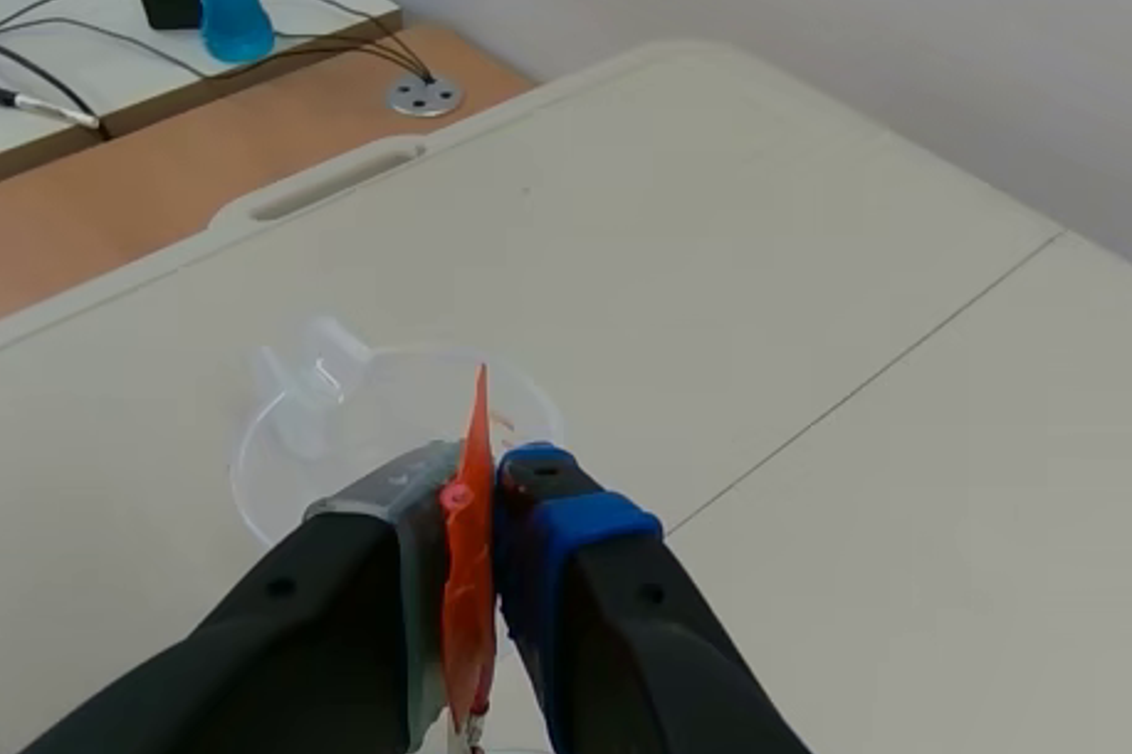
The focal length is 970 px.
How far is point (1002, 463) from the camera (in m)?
0.408
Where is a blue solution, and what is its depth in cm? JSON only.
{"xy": [236, 25], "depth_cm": 95.2}
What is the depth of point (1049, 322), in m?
0.464
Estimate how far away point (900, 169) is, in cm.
53.6
